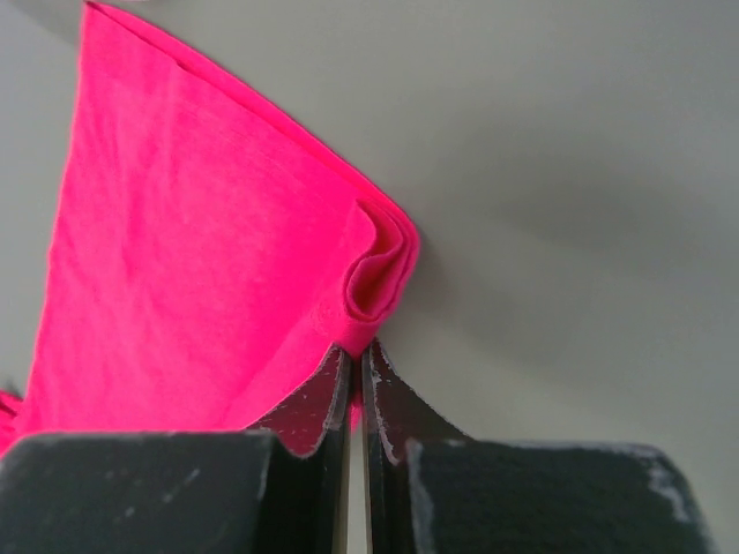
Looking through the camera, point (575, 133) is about 0.159 m away.
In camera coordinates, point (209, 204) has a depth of 0.261 m.
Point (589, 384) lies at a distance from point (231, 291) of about 0.192 m.
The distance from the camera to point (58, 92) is 0.315 m.
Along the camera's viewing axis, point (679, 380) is 0.158 m out.
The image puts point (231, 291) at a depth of 0.265 m.
